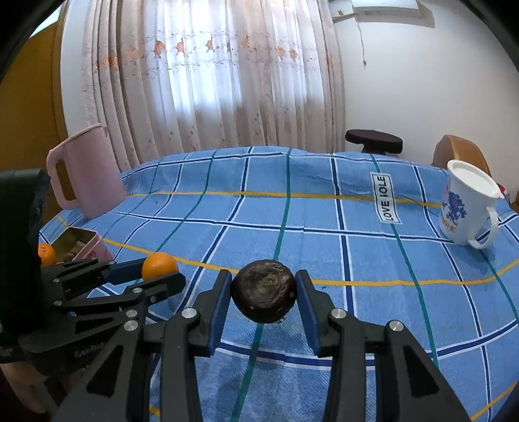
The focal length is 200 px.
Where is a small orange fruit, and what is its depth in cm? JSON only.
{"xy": [159, 264], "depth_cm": 14.7}
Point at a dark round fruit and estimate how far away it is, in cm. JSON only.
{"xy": [263, 286], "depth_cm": 10.9}
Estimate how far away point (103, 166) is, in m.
0.346
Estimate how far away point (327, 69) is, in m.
1.543
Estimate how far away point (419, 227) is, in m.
0.219
